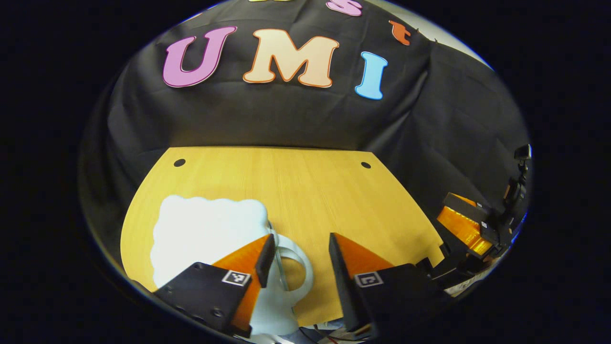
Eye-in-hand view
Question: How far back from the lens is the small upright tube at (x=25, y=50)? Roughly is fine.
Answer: no small upright tube visible

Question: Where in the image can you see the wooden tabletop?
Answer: (x=310, y=191)

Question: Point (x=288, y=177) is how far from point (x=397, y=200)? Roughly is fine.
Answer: about 45cm

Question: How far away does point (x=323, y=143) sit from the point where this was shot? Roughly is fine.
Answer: about 72cm

